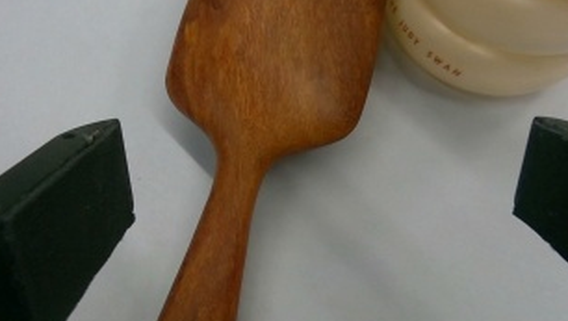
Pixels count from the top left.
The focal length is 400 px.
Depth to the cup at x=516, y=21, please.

About 0.143 metres from the camera.

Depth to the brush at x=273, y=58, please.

About 0.153 metres from the camera.

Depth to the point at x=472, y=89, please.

About 0.187 metres from the camera.

